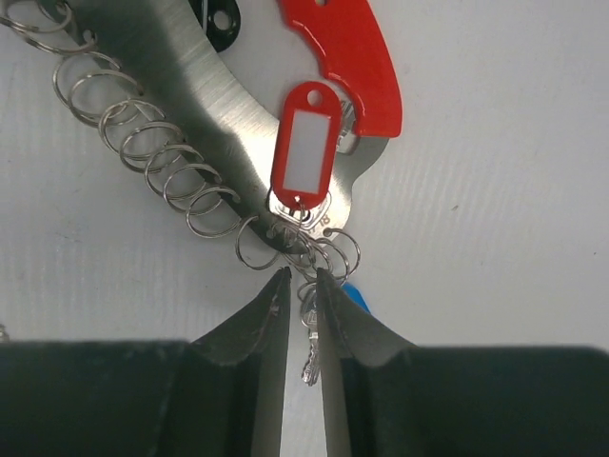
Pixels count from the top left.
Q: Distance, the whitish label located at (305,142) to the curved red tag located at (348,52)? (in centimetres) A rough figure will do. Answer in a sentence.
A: In the real scene, the whitish label located at (305,142) and the curved red tag located at (348,52) are separated by 4 centimetres, point to point.
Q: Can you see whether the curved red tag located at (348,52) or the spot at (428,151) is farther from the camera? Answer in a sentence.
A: Comparing how far the curved red tag located at (348,52) and the spot at (428,151) are from the camera, the farther is the spot at (428,151).
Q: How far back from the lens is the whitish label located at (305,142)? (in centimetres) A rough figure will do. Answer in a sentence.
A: Relative to the camera, the whitish label located at (305,142) sits at a depth of 14 centimetres.
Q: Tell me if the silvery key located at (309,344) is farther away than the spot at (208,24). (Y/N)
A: Y
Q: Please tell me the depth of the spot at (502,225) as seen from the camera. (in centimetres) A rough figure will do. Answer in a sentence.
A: Seen from the camera, the spot at (502,225) lies at a depth of 19 centimetres.
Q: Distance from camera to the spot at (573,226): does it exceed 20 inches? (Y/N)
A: N
